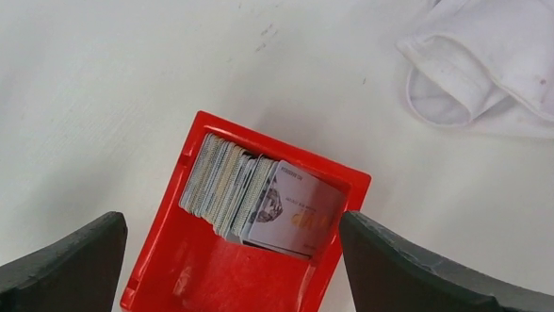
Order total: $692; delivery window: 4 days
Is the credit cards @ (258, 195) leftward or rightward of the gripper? Right
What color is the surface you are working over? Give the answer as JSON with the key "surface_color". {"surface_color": "white"}
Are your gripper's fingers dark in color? Yes, they are dark.
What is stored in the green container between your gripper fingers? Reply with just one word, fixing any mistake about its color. Red
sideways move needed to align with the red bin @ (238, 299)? Right: 4 millimetres
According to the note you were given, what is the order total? The order total is $692.
